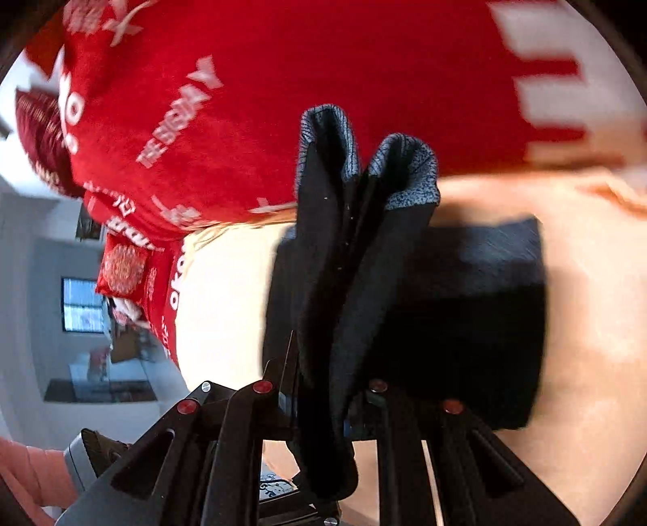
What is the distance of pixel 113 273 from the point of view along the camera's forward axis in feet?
3.773

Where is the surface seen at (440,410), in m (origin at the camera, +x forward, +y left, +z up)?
(0.065, -0.040, -0.044)

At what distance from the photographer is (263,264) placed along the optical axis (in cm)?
45.5

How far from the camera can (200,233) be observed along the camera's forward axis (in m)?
0.606

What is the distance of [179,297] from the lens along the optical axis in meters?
0.720

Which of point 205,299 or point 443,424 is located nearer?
point 443,424

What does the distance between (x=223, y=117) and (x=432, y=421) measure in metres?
0.294

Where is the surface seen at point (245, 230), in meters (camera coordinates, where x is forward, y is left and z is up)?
(0.507, 0.153, 0.095)

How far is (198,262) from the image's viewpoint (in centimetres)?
64.9

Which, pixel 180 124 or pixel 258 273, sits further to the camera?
pixel 258 273

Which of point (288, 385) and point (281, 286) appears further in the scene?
point (281, 286)

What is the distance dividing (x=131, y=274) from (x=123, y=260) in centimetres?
10.3

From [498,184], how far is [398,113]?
111 millimetres

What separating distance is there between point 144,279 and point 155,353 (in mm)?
2318

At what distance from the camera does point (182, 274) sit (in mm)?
712

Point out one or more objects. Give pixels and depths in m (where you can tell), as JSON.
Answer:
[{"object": "red patterned cushion", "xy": [121, 267], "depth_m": 1.182}, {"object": "pants", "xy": [348, 251]}]

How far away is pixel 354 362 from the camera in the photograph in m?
0.084

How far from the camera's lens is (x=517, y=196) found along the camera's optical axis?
159 millimetres
